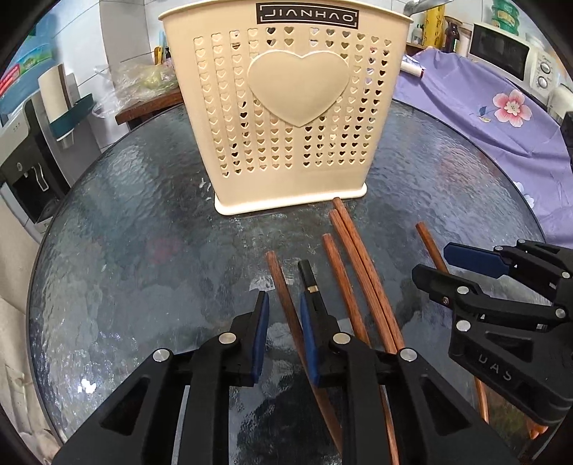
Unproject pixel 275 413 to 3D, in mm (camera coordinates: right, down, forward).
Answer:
(-6, 93, 92)

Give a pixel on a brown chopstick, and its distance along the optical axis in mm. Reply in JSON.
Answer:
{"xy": [281, 286], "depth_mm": 138}

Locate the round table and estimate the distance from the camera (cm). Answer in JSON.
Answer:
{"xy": [125, 250], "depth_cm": 15.6}

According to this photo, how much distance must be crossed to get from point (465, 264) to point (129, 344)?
0.247 meters

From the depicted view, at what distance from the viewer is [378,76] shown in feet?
0.316

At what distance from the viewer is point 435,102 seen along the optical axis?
1.583ft

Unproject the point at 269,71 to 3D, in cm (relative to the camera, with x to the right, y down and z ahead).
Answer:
(-0.9, -8.8, 8.9)

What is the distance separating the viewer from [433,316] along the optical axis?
4.73 inches

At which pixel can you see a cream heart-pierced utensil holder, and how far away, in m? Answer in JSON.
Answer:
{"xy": [286, 118], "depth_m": 0.116}

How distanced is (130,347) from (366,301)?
0.530 feet

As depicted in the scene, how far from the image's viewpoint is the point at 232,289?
0.137 meters

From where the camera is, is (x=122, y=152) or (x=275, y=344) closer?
(x=275, y=344)

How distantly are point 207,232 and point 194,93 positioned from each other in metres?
0.104

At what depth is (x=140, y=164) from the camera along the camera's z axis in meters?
0.239

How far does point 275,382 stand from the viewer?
10.2 cm

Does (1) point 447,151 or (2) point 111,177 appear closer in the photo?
(2) point 111,177

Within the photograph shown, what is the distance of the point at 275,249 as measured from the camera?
155 mm

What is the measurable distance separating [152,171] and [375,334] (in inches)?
11.02

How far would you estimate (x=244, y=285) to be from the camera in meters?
0.139
